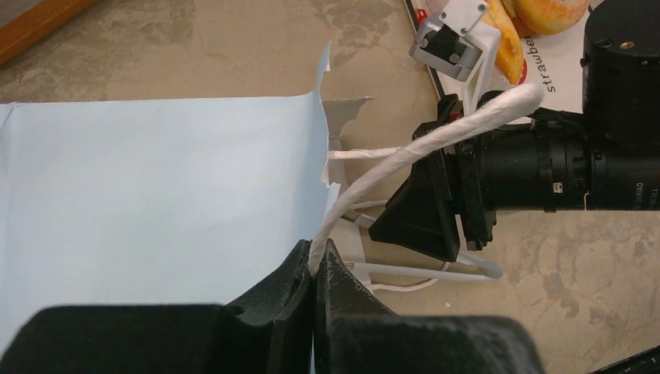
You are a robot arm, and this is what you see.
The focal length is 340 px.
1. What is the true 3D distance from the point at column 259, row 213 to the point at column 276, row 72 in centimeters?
around 14.9 cm
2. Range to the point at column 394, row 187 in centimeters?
around 33.6 cm
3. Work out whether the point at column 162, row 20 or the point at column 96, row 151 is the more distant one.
the point at column 162, row 20
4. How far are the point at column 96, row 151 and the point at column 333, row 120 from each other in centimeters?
around 21.5 cm
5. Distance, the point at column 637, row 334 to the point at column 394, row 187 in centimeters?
around 29.7 cm
